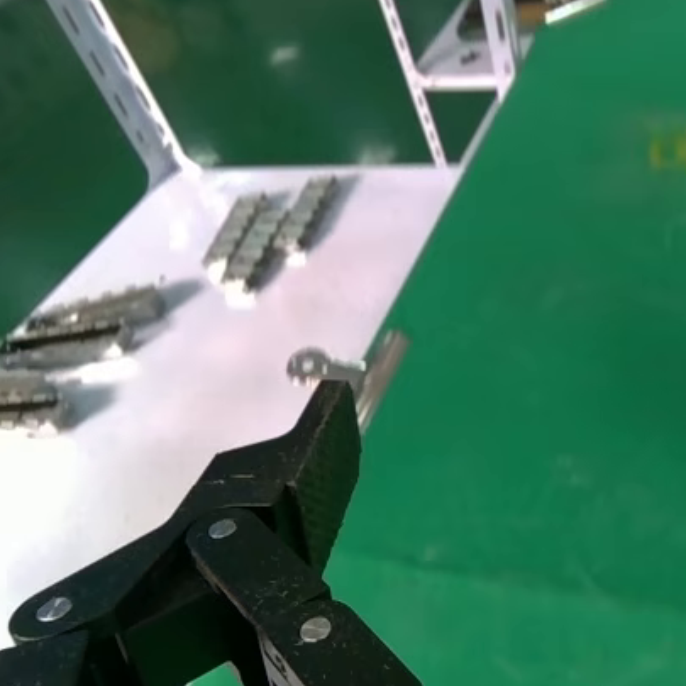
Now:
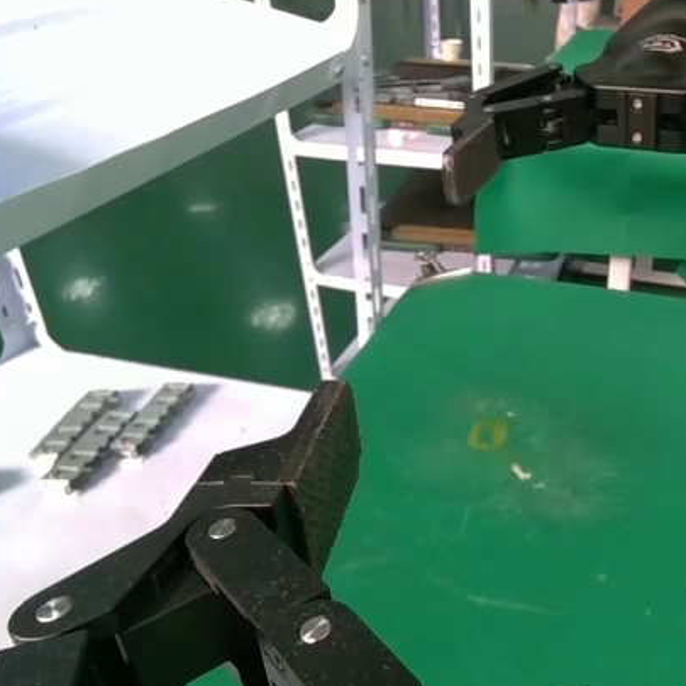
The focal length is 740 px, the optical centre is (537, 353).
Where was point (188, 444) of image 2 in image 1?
[345, 234]
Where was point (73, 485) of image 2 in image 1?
[249, 284]
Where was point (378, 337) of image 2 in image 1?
[518, 86]
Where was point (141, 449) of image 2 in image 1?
[302, 243]
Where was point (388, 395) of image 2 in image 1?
[549, 131]
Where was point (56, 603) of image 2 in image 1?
on the gripper
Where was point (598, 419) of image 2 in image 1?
out of view
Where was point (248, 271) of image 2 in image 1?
[349, 98]
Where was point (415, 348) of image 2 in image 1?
[566, 81]
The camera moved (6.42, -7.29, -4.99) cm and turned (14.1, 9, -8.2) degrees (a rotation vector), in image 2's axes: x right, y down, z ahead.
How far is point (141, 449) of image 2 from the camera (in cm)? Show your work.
Same point in image 1: (302, 243)
Lens distortion: small
Corrected for the turn = (302, 243) rotated by (-14.1, -9, 8.2) degrees = (176, 382)
Shift in y = 382 - 449 = -67 px
Pixels from centre = 382 - 353 = 29 px
Depth = (focal length * move down - pixels from centre * move ahead) / shift = (740 * (-7.29) - 29 * (-4.99)) / (-67) = (-5394.6 - (-144.71)) / (-67) = -5249.89 / (-67) = 78.4 cm
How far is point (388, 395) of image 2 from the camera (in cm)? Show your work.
Same point in image 1: (549, 131)
Lens distortion: small
Corrected for the turn = (549, 131) rotated by (-14.1, -9, 8.2) degrees = (452, 314)
Shift in y = 314 - 395 = -81 px
Pixels from centre = 314 - 353 = -39 px
Depth = (focal length * move down - pixels from centre * move ahead) / shift = (740 * (-7.29) - (-39) * (-4.99)) / (-81) = (-5394.6 - 194.61) / (-81) = -5589.21 / (-81) = 69.0 cm
